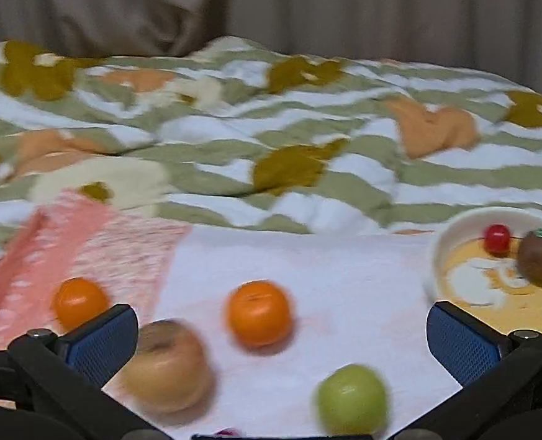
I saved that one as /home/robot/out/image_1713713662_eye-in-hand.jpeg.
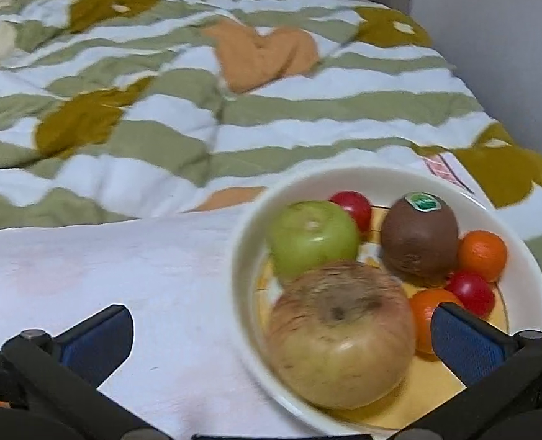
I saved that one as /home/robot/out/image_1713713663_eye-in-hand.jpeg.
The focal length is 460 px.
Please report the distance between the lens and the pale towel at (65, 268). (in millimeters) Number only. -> 281
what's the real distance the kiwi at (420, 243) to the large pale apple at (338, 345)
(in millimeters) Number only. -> 105
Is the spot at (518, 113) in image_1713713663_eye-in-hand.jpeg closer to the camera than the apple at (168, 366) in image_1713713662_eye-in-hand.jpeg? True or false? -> False
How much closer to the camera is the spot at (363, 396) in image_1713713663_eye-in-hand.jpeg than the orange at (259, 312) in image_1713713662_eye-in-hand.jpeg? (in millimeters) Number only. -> 176
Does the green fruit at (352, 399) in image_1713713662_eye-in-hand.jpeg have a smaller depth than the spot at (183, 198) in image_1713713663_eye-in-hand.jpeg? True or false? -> True
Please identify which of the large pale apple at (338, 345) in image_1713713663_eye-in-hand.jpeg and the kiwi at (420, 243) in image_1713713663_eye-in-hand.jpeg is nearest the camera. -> large pale apple
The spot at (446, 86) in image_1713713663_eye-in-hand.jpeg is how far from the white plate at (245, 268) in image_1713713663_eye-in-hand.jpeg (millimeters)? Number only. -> 679
